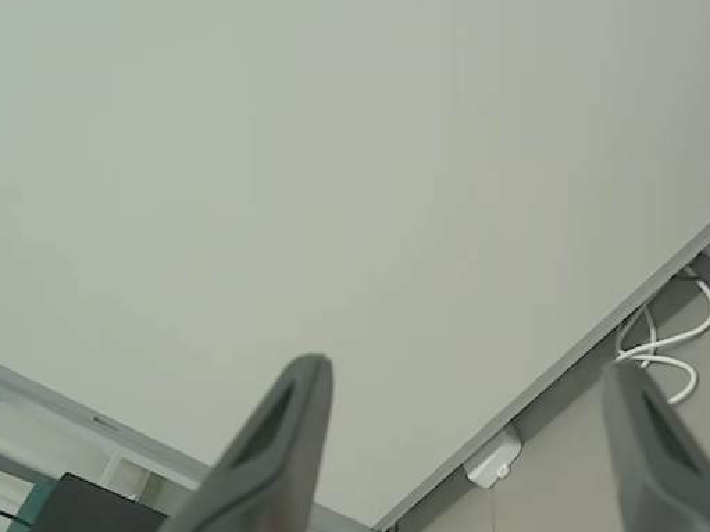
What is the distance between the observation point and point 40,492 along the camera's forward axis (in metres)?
2.058

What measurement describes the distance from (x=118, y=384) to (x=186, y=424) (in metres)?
0.100

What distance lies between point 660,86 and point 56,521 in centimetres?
197.8

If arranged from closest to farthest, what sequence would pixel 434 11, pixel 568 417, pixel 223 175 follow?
pixel 434 11 → pixel 223 175 → pixel 568 417

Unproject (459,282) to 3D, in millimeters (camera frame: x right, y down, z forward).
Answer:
(121, 19, 793)

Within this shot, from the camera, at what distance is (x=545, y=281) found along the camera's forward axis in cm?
78.1

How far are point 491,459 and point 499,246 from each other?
34.7 centimetres

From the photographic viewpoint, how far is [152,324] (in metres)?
0.865

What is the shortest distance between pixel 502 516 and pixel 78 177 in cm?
65.4

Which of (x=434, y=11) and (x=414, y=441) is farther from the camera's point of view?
(x=414, y=441)

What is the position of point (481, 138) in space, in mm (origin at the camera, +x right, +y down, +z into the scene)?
(130, -131, 705)

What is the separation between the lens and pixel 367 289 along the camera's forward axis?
81.1cm

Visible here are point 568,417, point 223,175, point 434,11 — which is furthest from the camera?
point 568,417

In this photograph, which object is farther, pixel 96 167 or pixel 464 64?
pixel 96 167

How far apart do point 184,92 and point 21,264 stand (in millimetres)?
293

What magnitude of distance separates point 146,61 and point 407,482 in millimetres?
631

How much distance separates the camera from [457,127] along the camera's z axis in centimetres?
70.2

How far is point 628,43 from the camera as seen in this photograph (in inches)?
25.31

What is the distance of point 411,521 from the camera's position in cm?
108.8

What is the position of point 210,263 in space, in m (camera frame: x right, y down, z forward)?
(-0.161, -0.001, 0.812)

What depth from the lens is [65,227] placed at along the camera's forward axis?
2.646 ft

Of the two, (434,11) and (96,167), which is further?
(96,167)

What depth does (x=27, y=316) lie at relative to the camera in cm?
87.6
